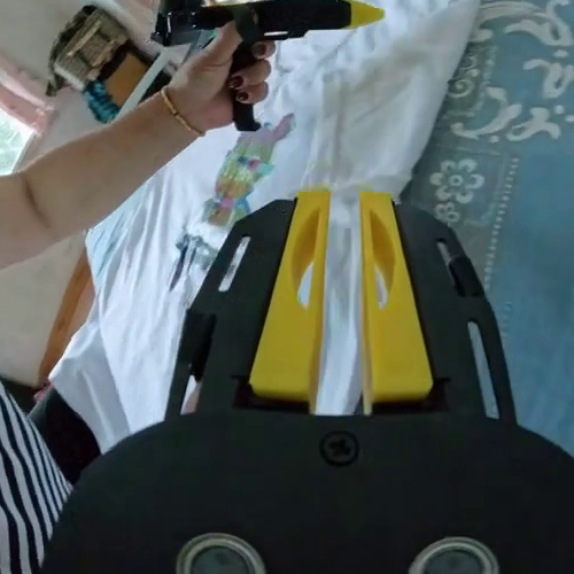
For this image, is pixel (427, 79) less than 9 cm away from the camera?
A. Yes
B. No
B.

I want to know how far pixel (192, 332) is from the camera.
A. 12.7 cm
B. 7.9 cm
B.

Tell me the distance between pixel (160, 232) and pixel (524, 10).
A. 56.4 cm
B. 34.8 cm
A.

